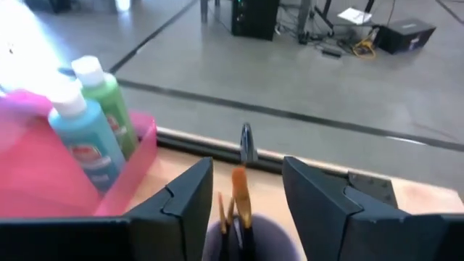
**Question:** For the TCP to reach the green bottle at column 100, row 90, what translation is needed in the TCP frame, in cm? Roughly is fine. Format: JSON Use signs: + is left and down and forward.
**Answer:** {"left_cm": 16, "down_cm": 0, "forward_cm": 17}

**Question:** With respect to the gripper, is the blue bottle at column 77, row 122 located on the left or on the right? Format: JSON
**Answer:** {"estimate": "left"}

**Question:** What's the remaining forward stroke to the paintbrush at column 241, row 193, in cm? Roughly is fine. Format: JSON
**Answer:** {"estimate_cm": 4}

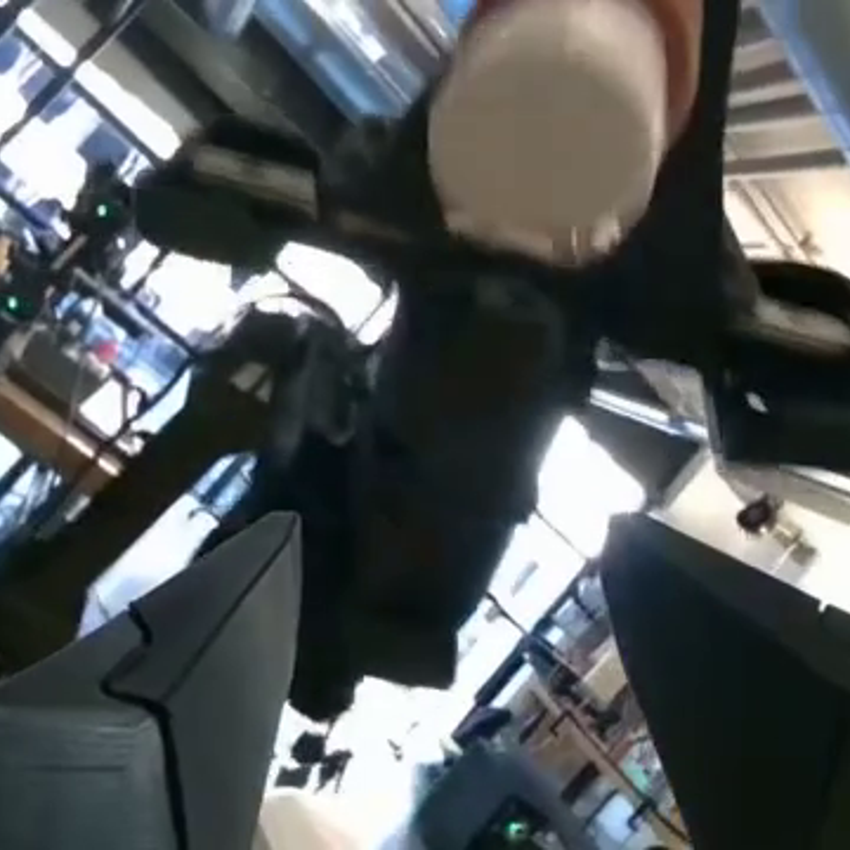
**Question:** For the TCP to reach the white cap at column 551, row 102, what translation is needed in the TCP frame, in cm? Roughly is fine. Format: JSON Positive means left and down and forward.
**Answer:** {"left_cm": -1, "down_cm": -6, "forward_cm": 0}

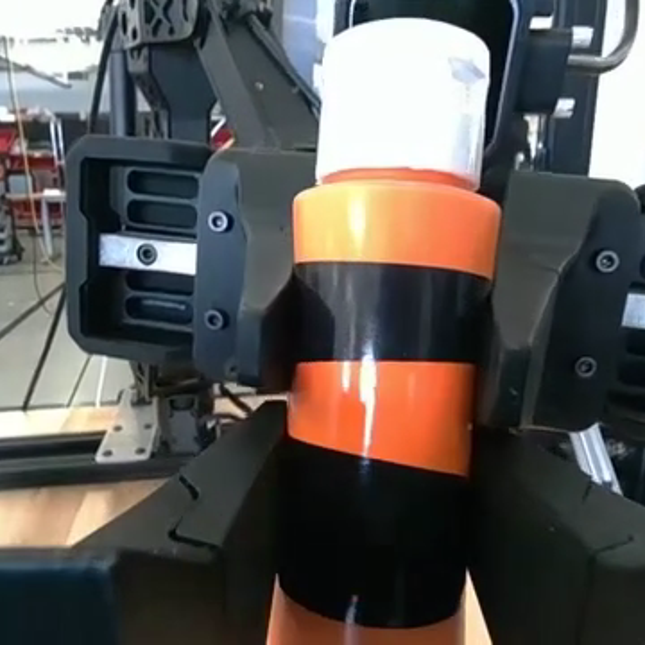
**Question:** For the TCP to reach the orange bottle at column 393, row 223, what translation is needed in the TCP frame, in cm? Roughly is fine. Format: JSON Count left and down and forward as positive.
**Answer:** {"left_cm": 0, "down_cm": -4, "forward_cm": -1}

